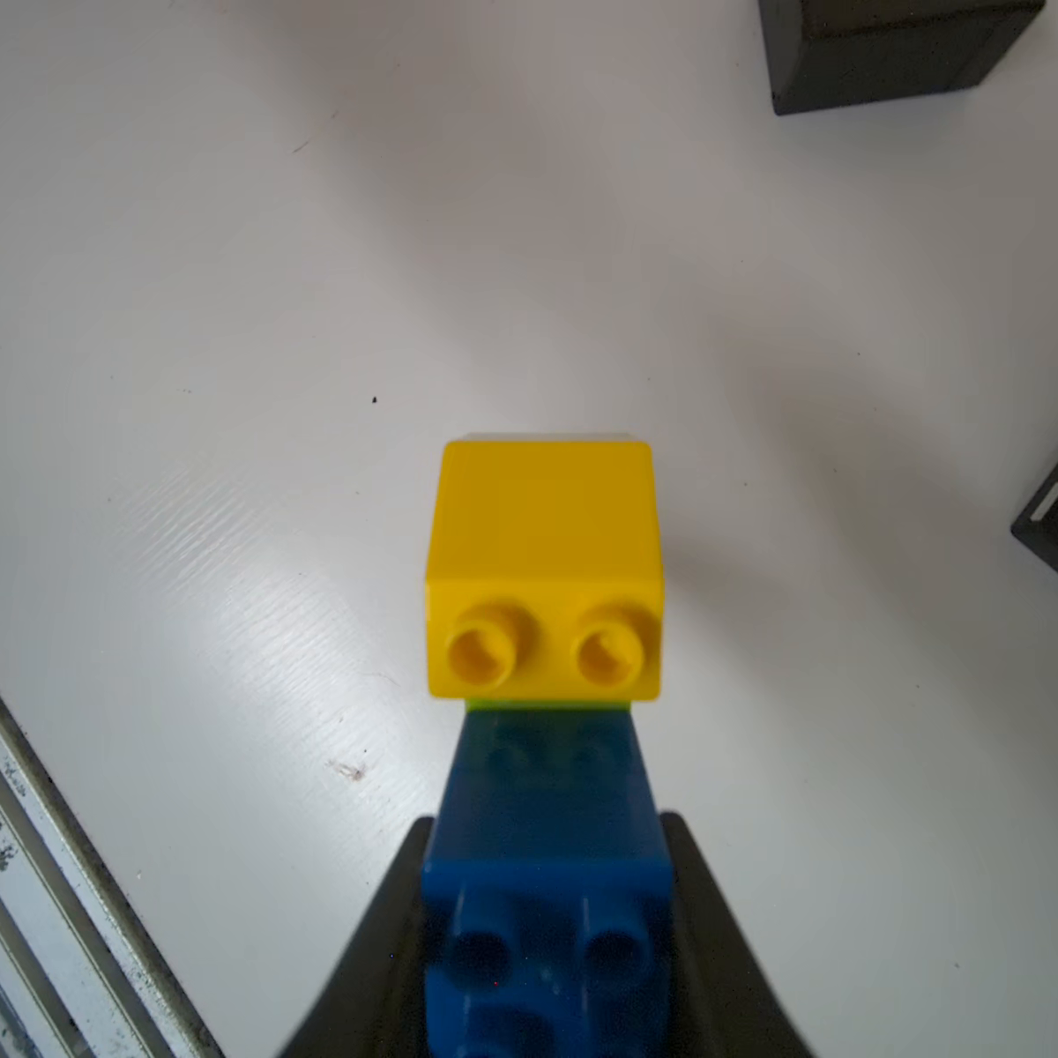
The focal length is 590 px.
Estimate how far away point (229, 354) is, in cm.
28.9
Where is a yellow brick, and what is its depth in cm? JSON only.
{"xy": [547, 548], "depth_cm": 8.7}
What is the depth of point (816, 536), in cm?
27.7
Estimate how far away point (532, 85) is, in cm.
29.6
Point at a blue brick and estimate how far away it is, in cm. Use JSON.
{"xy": [547, 872], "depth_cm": 7.2}
